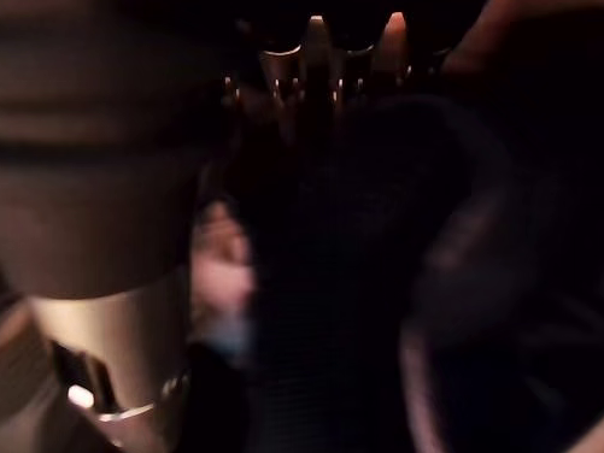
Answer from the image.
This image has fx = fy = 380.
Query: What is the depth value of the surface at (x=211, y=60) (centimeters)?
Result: 5.0 cm
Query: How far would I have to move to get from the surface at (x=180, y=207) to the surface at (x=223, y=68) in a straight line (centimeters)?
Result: 2.2 cm
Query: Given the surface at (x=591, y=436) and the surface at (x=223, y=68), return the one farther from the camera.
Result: The surface at (x=591, y=436)
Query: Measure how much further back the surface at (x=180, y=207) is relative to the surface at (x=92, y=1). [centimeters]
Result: 2.1 cm
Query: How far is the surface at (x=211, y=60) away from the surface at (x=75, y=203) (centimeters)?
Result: 2.6 cm
